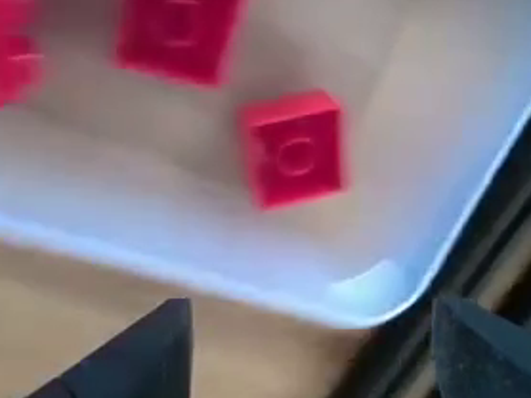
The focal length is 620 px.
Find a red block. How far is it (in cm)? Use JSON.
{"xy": [293, 125], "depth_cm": 20.3}
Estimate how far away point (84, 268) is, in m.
0.23
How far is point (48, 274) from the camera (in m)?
0.23
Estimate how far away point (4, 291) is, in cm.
22.7
